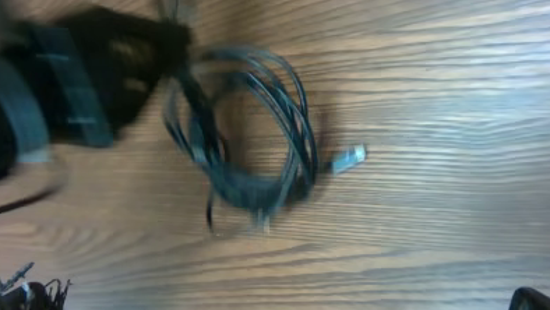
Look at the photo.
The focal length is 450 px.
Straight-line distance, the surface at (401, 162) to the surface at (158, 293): 280 millimetres.
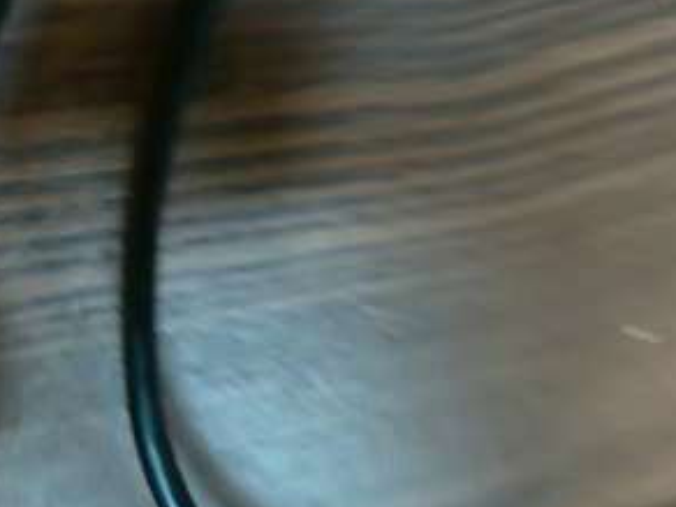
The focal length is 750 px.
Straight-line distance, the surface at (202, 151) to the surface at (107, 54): 17 millimetres.
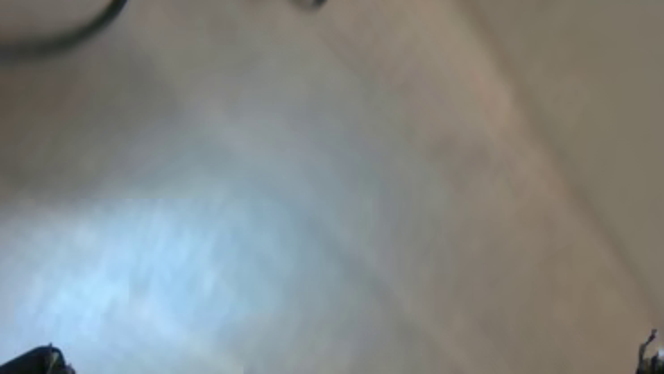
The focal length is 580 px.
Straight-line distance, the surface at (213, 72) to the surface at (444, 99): 151 millimetres.
